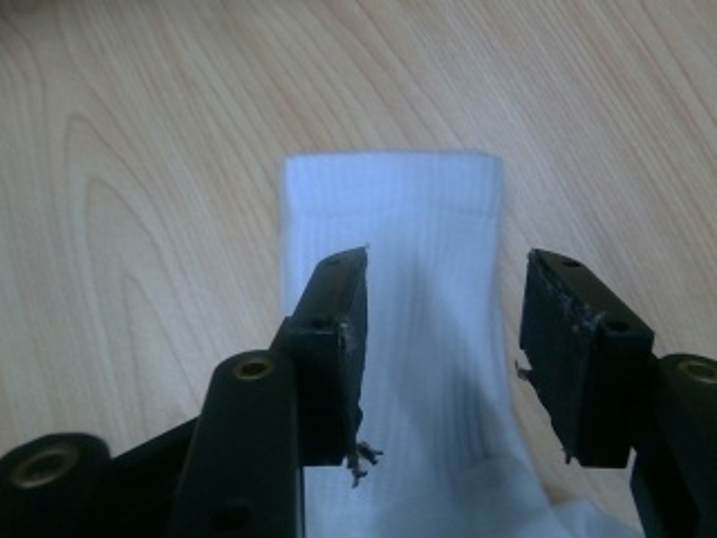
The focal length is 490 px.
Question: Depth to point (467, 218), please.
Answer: 0.164 meters

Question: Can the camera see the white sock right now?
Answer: Yes

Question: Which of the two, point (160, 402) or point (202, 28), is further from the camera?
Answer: Point (202, 28)

